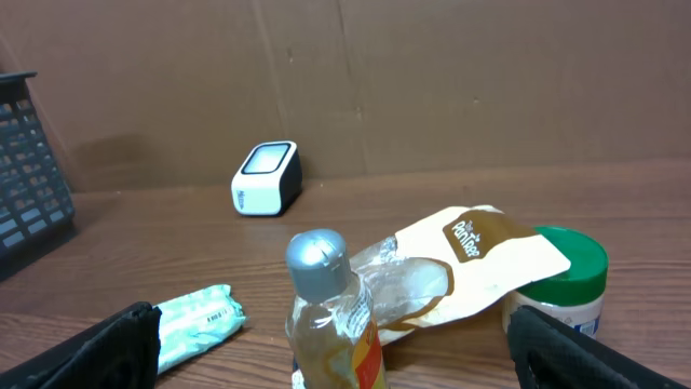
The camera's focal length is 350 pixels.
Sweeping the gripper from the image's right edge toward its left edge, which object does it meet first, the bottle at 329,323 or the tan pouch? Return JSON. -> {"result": "the tan pouch"}
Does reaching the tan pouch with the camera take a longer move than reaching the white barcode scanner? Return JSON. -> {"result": "no"}
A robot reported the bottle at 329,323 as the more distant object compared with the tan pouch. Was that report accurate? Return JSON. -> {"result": "no"}
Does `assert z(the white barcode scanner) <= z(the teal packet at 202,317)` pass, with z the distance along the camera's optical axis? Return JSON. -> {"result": "no"}
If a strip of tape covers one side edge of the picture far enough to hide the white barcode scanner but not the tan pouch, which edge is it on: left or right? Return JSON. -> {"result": "left"}
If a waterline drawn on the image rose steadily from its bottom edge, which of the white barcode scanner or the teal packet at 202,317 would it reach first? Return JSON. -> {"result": "the teal packet"}
